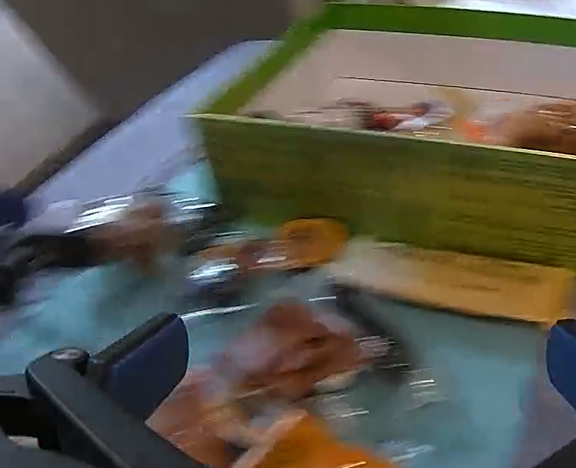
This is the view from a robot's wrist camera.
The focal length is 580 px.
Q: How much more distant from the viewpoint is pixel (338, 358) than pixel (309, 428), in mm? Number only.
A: 36
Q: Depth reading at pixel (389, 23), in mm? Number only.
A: 429
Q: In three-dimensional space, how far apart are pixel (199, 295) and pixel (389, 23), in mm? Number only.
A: 268
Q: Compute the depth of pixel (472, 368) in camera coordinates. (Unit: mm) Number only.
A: 234
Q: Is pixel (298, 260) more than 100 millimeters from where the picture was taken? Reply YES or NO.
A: YES
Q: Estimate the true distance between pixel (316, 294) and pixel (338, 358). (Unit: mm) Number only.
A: 51
